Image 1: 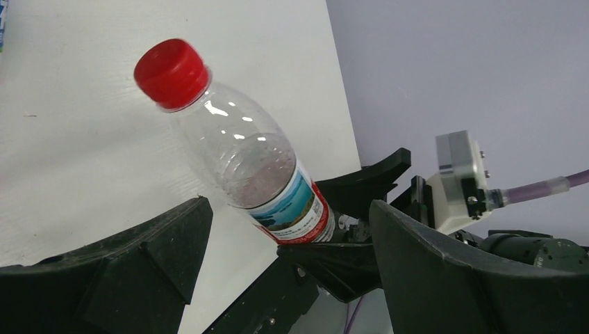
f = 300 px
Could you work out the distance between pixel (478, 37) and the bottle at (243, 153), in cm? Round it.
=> 63
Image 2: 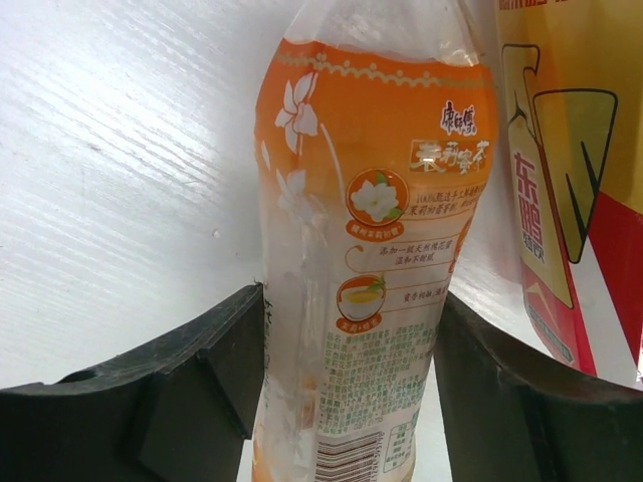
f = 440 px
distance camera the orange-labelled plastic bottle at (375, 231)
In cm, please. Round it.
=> 10
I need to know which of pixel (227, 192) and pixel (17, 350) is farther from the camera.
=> pixel (17, 350)
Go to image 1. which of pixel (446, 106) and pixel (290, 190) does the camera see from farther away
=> pixel (446, 106)
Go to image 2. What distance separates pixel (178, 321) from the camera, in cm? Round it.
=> 19
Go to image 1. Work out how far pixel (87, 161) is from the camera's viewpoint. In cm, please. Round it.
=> 29
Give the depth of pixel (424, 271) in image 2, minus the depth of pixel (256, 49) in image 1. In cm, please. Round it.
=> -38
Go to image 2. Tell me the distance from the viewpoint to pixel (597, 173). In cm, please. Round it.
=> 11
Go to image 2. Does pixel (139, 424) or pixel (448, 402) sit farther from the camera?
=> pixel (448, 402)
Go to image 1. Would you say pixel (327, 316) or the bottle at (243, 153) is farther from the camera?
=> pixel (327, 316)
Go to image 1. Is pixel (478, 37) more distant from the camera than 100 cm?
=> nope
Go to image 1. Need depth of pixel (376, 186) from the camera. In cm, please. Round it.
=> 29
